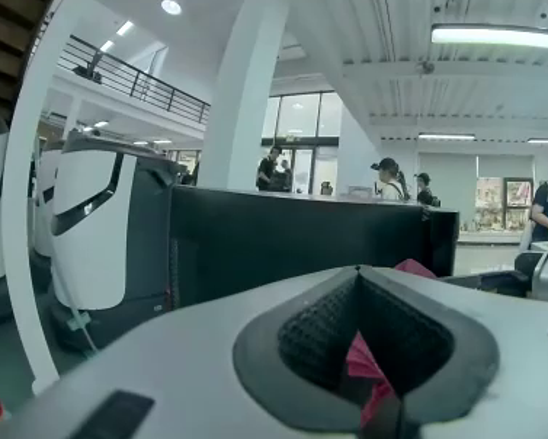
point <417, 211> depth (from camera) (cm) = 17.8
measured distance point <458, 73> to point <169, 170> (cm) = 290.1
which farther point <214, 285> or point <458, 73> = point <458, 73>
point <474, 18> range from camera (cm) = 81.6
